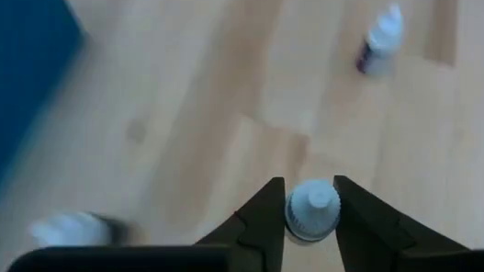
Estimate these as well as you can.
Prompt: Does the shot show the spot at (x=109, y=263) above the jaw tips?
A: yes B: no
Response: B

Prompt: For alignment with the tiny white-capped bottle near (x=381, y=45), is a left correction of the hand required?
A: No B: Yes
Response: A

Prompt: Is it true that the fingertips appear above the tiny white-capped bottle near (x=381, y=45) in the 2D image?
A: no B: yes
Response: A

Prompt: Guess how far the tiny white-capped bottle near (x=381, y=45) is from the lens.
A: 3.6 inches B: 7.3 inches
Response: B

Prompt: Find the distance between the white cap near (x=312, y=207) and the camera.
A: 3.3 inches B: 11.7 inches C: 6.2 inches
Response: A

